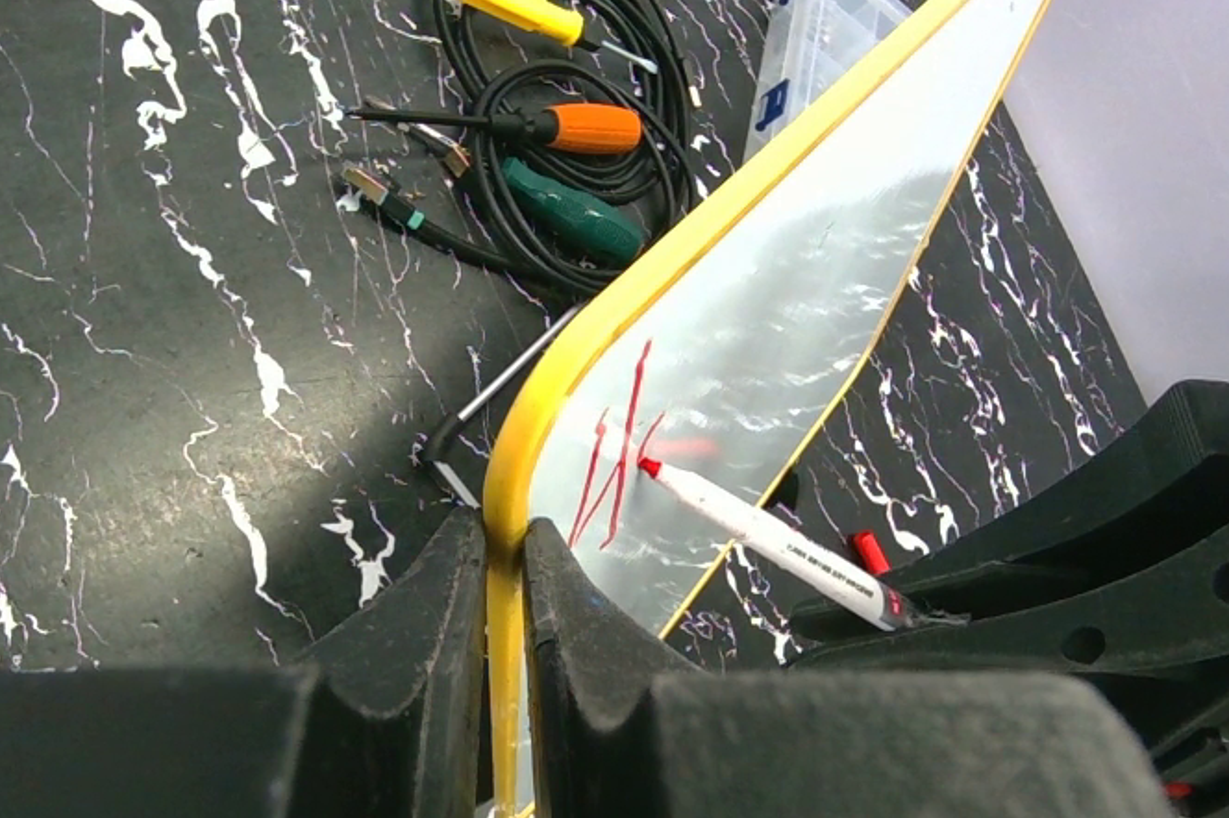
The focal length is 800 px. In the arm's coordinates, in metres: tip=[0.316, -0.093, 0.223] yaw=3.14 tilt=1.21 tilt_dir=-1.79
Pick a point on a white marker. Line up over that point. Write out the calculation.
White marker: pixel (756, 528)
Where the gripper would land: (263, 596)
Error right in the image ~ 0.076 m
Error up in the image ~ 0.006 m
Image right, in the arm's axes = (cos(yaw), sin(yaw)) = (cos(3.14), sin(3.14)) = (-1.000, 0.002)
Image up, in the arm's axes = (-sin(yaw), cos(yaw)) = (-0.002, -1.000)
Move = error right * image right + error up * image up = 0.076 * (-1.000, 0.002) + 0.006 * (-0.002, -1.000) = (-0.076, -0.006) m
New position = tip + move = (0.316, -0.093) + (-0.076, -0.006) = (0.240, -0.099) m
Length of the move = sqrt((-0.076)**2 + (-0.006)**2) = 0.076 m
Lined up already (within 0.02 m)? 0.076 >= 0.02, so no
